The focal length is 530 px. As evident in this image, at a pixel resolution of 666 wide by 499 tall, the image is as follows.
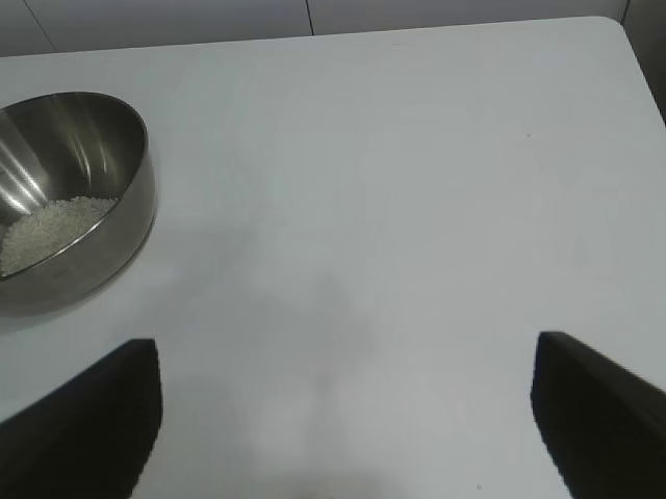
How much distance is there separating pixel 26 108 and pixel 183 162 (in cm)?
14.1

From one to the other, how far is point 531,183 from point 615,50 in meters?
0.229

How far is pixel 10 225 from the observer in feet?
1.591

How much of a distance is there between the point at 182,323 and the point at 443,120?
1.030 ft

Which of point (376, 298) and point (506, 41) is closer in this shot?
point (376, 298)

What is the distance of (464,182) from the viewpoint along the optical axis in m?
0.472

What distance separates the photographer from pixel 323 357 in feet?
1.231

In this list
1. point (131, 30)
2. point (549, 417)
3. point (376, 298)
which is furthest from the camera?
point (131, 30)

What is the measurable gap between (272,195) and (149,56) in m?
0.313

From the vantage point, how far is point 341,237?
44.6 cm

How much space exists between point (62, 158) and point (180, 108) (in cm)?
13.8

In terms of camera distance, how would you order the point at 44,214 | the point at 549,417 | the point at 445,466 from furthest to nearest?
the point at 44,214 → the point at 445,466 → the point at 549,417

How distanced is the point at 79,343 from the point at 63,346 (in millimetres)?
12

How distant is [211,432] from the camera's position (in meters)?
0.347

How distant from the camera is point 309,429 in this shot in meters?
0.342

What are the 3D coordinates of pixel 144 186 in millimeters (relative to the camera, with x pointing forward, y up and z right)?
(419, 40, -150)

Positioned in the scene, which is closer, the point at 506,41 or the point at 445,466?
the point at 445,466

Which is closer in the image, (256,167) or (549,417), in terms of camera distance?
(549,417)

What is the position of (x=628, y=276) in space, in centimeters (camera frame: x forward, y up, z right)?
(39.4, -2.8, 21.3)

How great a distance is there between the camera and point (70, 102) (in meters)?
0.484

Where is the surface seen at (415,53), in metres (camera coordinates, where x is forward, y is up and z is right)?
(0.611, 0.211, 0.090)

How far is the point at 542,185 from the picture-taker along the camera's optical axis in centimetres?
45.9

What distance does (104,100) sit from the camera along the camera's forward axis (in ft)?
1.542
